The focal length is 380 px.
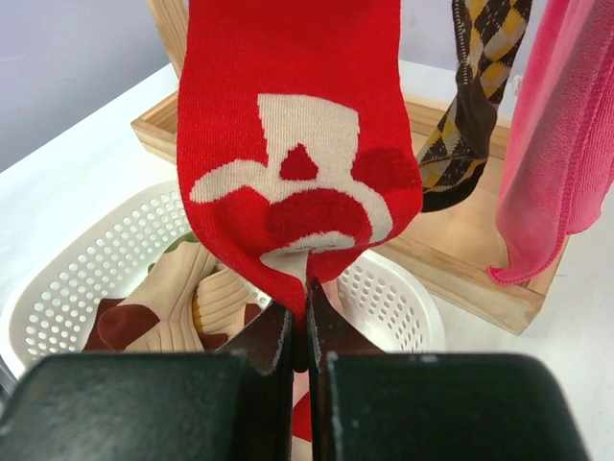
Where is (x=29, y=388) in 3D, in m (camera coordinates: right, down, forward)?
(-0.024, 0.014, 0.033)

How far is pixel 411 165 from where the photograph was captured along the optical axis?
0.412ft

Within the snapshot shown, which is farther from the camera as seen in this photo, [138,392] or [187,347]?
[187,347]

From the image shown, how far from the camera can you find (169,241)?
451 mm

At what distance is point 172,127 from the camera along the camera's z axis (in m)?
0.598

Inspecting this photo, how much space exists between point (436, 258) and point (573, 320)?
0.140m

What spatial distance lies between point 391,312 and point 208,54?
0.279 metres

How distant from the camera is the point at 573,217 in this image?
0.242 metres

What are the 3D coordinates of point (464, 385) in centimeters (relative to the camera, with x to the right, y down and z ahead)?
(1.4, 1.3, 3.2)

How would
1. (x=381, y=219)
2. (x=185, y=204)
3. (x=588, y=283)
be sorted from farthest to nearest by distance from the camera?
(x=588, y=283) → (x=381, y=219) → (x=185, y=204)

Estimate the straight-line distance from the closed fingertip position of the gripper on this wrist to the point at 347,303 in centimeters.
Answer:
23.0

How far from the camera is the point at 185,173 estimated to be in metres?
0.100

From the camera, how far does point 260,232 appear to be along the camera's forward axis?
106 millimetres

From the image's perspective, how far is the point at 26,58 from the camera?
0.628 meters

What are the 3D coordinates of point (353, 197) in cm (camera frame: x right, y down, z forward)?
(1.5, -1.0, 11.5)

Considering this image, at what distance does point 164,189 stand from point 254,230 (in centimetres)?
34.4

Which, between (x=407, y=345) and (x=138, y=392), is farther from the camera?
(x=407, y=345)

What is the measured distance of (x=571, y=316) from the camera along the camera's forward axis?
0.348 meters

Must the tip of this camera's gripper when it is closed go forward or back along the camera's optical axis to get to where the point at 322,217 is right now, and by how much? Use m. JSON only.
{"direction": "back", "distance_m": 0.037}

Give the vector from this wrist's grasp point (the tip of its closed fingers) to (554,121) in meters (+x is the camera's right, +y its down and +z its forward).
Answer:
(0.148, -0.085, 0.068)

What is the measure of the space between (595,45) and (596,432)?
0.932ft

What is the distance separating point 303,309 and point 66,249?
1.147 feet

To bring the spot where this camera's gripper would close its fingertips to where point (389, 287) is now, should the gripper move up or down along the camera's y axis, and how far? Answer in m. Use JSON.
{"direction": "down", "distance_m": 0.026}

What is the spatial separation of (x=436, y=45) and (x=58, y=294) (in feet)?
2.173

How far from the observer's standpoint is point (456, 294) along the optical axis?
1.168ft

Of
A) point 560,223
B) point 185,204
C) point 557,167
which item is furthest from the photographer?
point 560,223
